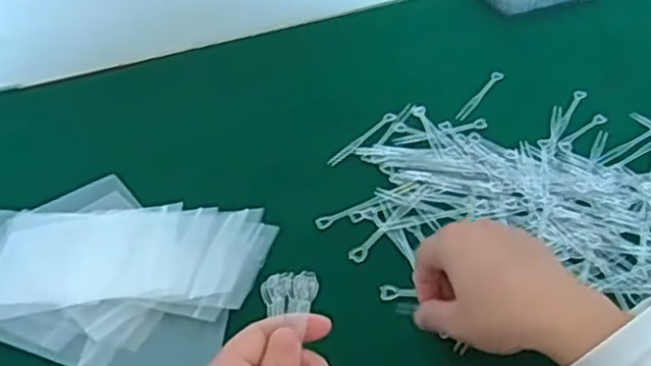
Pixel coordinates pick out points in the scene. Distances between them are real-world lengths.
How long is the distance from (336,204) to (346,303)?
0.290 feet

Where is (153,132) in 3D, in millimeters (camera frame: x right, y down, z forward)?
(-217, -70, 955)

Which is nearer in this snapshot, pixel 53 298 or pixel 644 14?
pixel 53 298

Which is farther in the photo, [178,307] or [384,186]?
[384,186]

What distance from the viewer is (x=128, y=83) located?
0.930m

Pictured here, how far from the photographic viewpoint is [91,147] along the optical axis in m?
0.936

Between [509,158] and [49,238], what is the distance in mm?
347

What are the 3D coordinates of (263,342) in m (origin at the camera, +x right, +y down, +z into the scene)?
(-0.028, 0.081, 0.376)

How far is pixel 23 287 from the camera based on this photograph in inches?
19.89

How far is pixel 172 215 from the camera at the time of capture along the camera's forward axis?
1.735 ft

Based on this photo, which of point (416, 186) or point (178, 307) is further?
point (416, 186)

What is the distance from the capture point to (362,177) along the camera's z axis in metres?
0.564

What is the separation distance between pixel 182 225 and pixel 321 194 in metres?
0.104

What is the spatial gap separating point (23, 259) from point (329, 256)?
20.7cm

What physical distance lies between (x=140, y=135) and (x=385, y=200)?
503 millimetres

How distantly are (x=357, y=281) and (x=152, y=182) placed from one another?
1.736 ft

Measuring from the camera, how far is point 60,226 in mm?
545

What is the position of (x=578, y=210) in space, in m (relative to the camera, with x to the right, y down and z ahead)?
(0.196, 0.022, 0.508)

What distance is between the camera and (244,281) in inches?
19.23

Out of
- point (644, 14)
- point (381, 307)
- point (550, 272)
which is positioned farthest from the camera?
point (644, 14)

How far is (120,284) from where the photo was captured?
492 mm

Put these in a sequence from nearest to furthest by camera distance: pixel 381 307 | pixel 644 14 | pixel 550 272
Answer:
pixel 550 272
pixel 381 307
pixel 644 14

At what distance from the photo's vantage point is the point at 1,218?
1.836 ft
